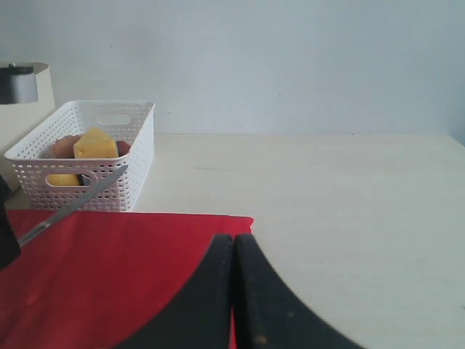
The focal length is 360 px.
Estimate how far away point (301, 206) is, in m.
0.493
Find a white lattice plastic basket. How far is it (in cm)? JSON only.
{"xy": [126, 120], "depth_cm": 62.1}
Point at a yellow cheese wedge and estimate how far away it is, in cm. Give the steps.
Position in the image: (96, 145)
Edge pixels: (75, 142), (115, 142)
Size in pixels = 115 - 75 = 40 px
Physical size ≈ 5.0 cm
Distance from the camera = focal length · physical size / size in pixels = 360 · 5.0 / 40 = 45.0 cm
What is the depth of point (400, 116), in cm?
68.8
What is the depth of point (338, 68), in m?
0.642
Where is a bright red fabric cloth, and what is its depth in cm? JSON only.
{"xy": [91, 280], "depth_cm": 36.2}
